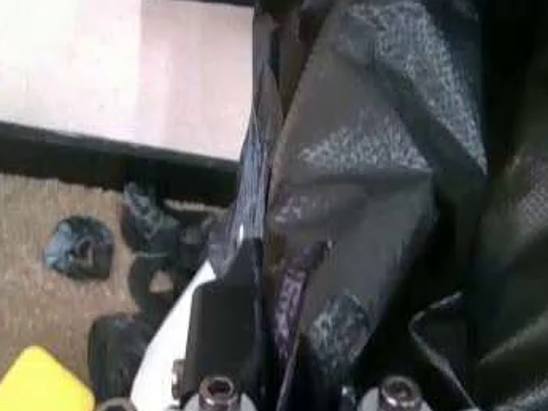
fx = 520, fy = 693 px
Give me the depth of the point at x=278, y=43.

128 millimetres

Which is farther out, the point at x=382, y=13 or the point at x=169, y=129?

The point at x=169, y=129

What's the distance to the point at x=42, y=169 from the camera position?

487 millimetres

